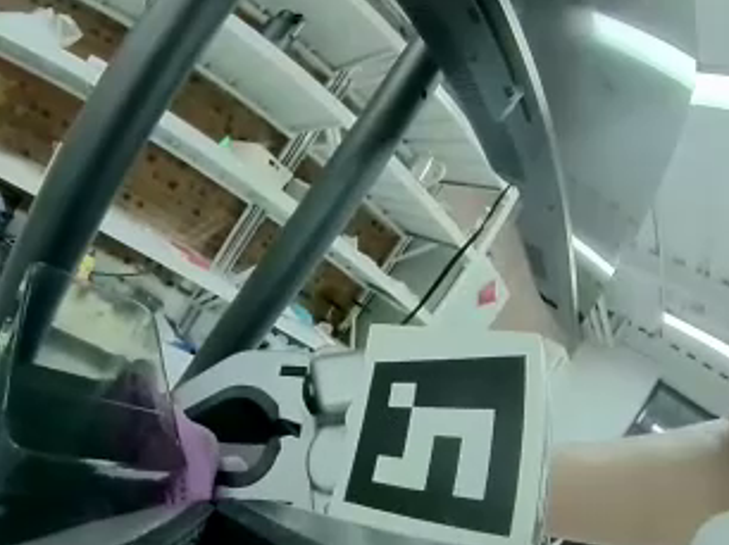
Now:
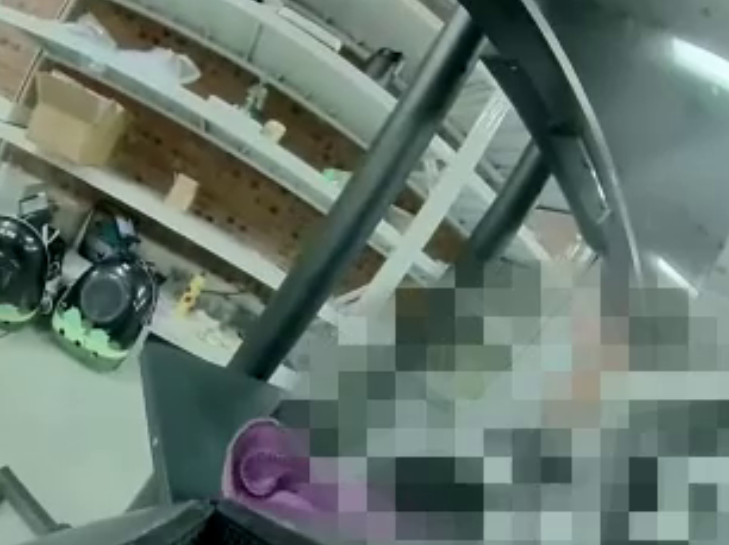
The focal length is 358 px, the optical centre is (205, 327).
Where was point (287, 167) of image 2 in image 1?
[182, 138]
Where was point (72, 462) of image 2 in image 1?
out of view
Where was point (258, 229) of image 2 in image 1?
[156, 205]
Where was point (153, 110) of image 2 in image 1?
[36, 77]
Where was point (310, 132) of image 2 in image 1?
[211, 103]
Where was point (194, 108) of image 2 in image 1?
[79, 73]
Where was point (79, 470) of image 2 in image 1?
out of view
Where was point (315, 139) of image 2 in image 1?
[216, 110]
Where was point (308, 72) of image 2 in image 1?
hidden
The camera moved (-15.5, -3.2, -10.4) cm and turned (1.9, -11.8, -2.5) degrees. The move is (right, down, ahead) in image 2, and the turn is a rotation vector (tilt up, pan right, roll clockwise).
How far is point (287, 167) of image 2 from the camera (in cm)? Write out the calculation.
In image 1: (182, 138)
Lens distortion: too large to triangulate
Estimated depth: about 127.5 cm
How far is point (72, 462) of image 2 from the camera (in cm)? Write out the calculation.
In image 1: out of view, so can't triangulate
Estimated depth: about 90.7 cm
